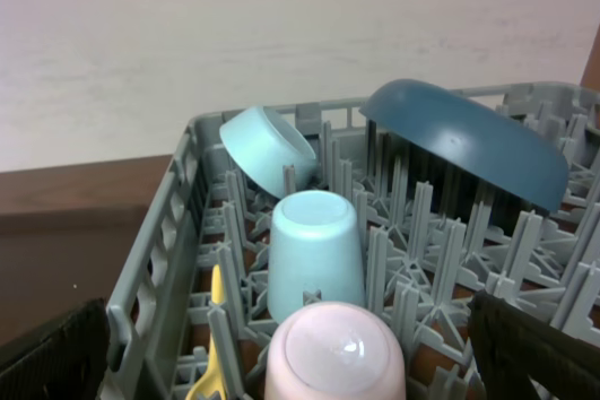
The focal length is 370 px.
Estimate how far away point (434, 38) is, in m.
0.574
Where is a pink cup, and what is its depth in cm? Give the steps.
Location: (336, 354)
Edges: (269, 350), (400, 350)
Size in the image = 400 - 269 = 131 px
Real size ≈ 5.5 cm
Distance from the camera = focal length · real size / size in the image = 370 · 5.5 / 131 = 15.5 cm
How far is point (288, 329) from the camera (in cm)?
16.7
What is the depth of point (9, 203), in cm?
51.0
